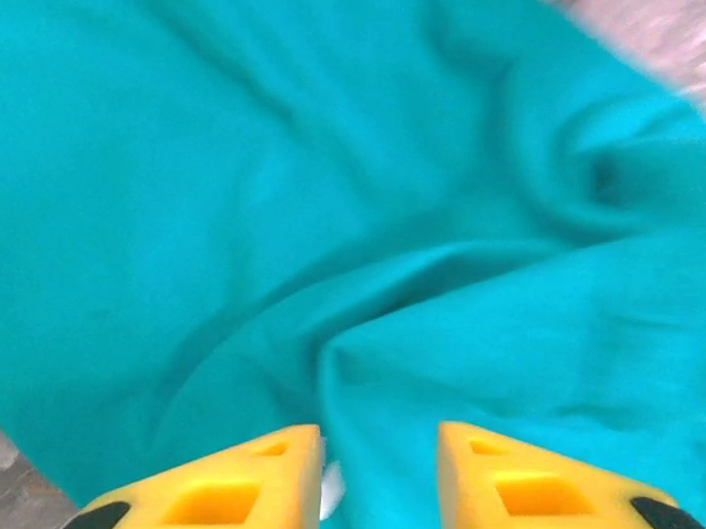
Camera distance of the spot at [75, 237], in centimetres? 21.6 cm, roughly.
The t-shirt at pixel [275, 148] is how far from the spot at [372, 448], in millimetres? Roughly 141 mm.
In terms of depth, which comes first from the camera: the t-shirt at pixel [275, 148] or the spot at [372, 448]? It's the spot at [372, 448].
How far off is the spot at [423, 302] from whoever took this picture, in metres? Looks like 0.202 m.
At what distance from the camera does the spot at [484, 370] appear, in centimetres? 20.3 cm or so.
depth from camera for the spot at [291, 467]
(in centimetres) 7.4 cm.
